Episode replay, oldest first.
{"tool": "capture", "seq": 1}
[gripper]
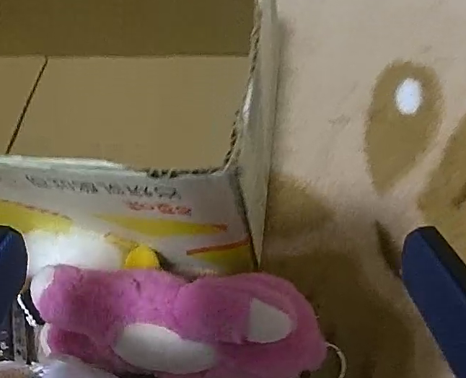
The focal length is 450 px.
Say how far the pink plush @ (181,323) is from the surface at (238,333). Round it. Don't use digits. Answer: Two centimetres.
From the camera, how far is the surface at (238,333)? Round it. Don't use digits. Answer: Sixteen centimetres.
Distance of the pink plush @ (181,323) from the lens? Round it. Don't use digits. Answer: Sixteen centimetres.
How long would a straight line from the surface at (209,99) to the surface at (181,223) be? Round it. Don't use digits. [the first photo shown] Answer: Twelve centimetres.
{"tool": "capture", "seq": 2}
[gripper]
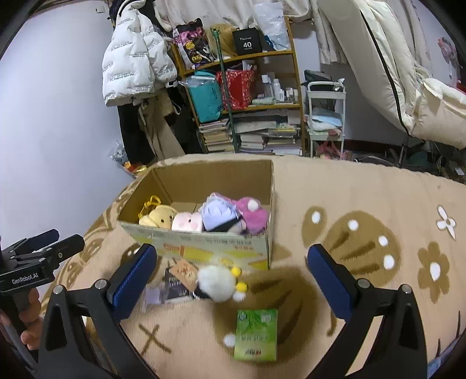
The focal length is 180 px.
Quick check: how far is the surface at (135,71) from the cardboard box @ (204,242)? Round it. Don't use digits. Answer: Ninety-three centimetres.
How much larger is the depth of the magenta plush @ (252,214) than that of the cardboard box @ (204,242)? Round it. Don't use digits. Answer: Six centimetres.
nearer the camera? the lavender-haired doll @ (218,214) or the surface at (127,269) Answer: The surface at (127,269).
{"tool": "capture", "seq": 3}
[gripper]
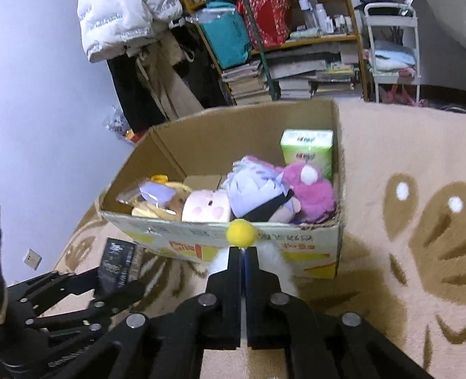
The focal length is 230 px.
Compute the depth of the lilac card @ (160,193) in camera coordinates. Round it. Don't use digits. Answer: Twenty-five centimetres.
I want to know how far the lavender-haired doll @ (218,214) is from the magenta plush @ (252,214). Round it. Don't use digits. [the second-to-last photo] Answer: Six centimetres.
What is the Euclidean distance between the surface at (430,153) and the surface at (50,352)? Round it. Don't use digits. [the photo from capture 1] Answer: Twenty-two centimetres.
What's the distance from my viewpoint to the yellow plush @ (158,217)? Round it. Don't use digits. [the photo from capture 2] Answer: Thirty centimetres.
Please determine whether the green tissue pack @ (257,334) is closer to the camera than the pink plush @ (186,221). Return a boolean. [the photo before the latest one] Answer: True
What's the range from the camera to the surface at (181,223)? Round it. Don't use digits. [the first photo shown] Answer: Seventeen centimetres.
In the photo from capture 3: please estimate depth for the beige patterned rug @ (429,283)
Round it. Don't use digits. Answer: Fifteen centimetres.
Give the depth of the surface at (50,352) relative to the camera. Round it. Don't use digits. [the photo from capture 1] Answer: Eighteen centimetres.
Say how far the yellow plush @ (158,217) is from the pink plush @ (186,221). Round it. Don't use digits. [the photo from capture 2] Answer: Six centimetres.
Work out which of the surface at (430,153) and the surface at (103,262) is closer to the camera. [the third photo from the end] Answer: The surface at (103,262).
